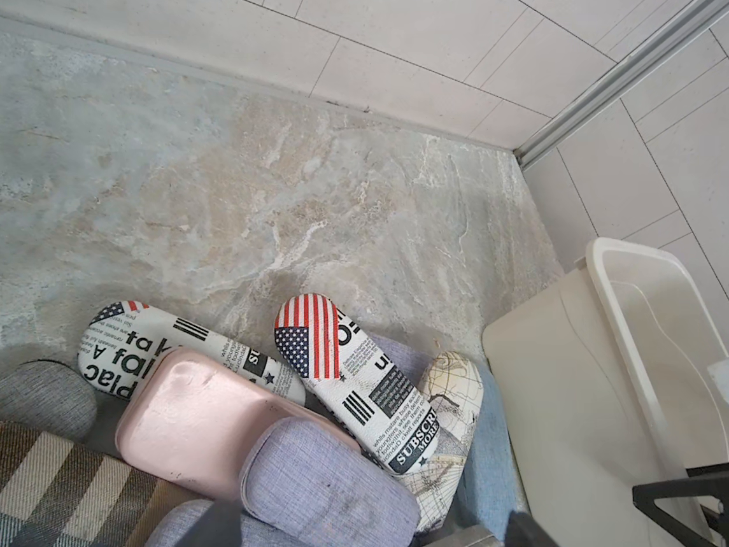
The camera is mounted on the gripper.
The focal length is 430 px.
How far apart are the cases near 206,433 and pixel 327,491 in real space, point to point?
84 millimeters
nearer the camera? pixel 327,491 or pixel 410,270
pixel 327,491
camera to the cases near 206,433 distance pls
273 millimeters
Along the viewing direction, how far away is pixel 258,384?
293 millimeters
